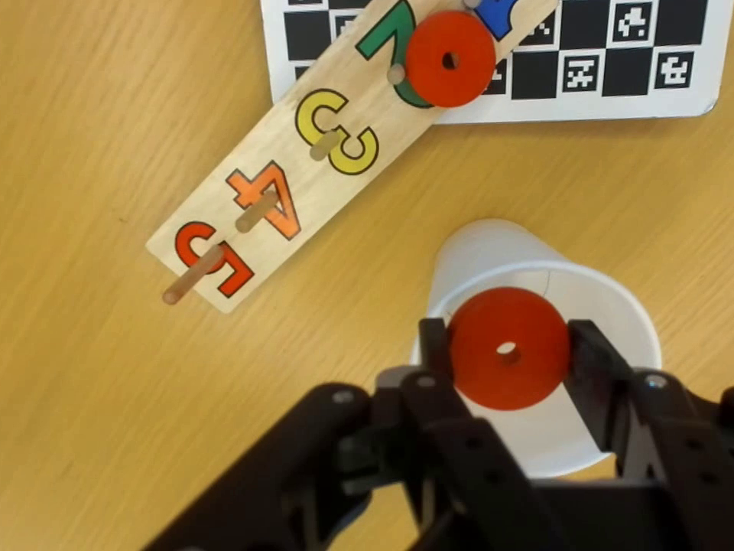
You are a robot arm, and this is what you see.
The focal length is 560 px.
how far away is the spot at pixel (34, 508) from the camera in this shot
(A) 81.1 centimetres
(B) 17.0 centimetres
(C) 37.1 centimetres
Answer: C
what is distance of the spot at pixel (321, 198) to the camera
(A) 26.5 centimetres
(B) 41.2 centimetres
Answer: A
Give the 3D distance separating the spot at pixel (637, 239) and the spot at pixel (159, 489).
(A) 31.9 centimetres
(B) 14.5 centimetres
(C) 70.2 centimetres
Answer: A
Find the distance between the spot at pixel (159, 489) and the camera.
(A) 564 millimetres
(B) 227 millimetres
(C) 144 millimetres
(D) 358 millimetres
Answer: D
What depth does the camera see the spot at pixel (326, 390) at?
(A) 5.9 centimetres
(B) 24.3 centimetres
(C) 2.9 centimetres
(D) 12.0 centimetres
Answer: D
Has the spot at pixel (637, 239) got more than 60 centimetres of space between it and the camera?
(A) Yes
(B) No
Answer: B
